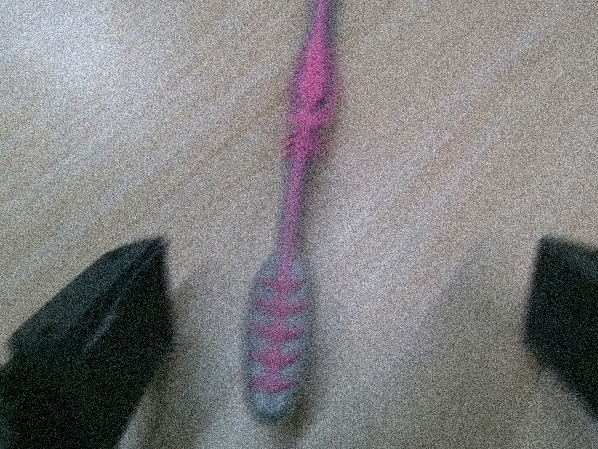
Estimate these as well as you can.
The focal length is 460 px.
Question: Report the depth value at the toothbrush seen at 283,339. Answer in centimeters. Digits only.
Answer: 8.8

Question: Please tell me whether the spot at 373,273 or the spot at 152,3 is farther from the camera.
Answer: spot at 152,3

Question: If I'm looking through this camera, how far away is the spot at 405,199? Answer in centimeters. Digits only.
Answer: 12.3

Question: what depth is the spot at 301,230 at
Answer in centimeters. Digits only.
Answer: 9.8

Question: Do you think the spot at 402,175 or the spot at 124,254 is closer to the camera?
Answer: spot at 124,254

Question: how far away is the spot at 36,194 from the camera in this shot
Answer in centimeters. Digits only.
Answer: 12.6

